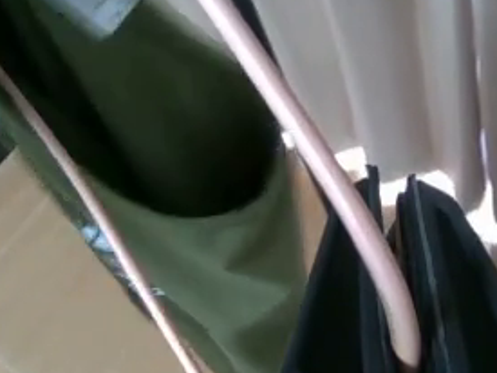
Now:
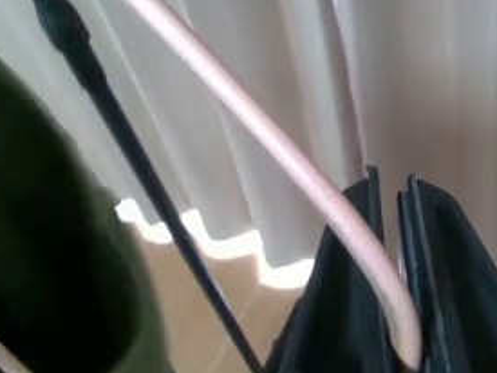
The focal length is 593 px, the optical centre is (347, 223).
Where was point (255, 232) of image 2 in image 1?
[359, 149]
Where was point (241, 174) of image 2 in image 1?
[352, 83]
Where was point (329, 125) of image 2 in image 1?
[444, 30]
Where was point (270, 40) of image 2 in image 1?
out of view
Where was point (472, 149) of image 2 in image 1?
out of view
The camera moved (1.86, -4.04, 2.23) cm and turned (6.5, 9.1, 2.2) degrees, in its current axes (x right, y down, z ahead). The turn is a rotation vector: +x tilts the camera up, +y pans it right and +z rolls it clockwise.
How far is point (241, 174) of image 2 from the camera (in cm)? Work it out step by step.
In image 1: (352, 83)
Lens distortion: small
Corrected for the turn = (352, 83) rotated by (-6.5, -9.1, -2.2) degrees = (254, 153)
Parallax in y = 153 - 174 = -21 px
Pixels from centre = 153 - 223 = -70 px
Depth = (focal length · move down - pixels from centre · move ahead) / parallax = (593 · (-4.04) - (-70) · 2.23) / (-21) = (-2395.72 - (-156.1)) / (-21) = -2239.62 / (-21) = 106.6 cm
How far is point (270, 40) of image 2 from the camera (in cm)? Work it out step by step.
In image 1: out of view, so can't triangulate
Estimated depth ≈ 79.0 cm
